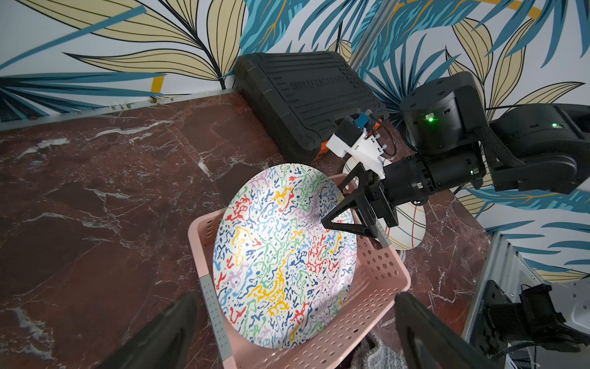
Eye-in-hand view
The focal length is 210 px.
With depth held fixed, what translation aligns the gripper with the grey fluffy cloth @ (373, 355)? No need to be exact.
right 120 millimeters, then down 269 millimeters
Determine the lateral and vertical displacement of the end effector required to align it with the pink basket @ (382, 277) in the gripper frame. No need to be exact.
right 158 millimeters, then down 222 millimeters
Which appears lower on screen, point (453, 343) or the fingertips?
point (453, 343)
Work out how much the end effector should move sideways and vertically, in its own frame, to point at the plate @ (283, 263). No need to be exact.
left 16 millimeters, then down 151 millimeters
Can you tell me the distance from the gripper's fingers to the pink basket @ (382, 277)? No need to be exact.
338 millimeters
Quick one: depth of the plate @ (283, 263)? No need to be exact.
309 millimeters
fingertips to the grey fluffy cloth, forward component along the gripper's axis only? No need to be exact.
106 millimeters
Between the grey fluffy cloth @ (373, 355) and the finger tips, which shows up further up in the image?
the finger tips
